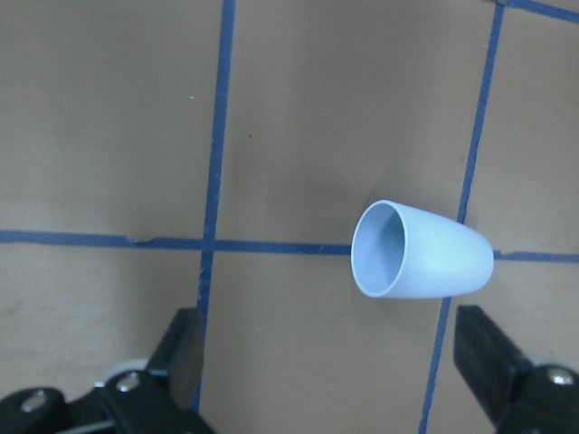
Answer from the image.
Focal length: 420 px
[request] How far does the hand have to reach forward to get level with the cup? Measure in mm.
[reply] 160mm forward.
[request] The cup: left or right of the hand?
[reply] Going by the photo, right.
